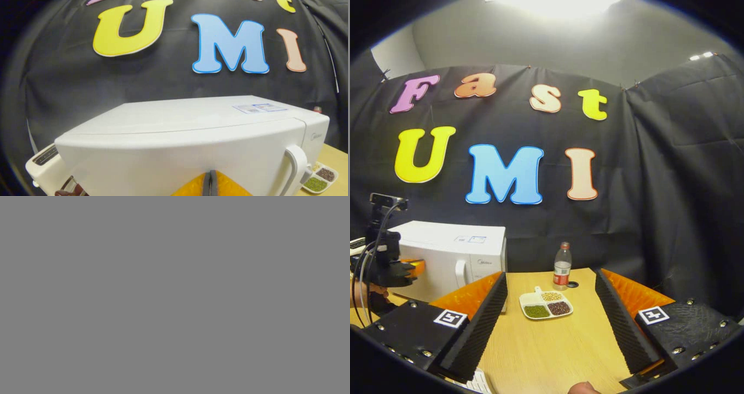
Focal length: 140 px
what depth is the white microwave located at [187, 143] at
1. 8 centimetres
2. 13 centimetres
Answer: 2
what depth is the surface at [234, 19] at
1. 53 centimetres
2. 77 centimetres
Answer: 1
what depth is the surface at [306, 127] at
1. 12 centimetres
2. 25 centimetres
3. 50 centimetres
Answer: 1
what depth is the surface at [163, 86] at
1. 53 centimetres
2. 108 centimetres
3. 26 centimetres
Answer: 1
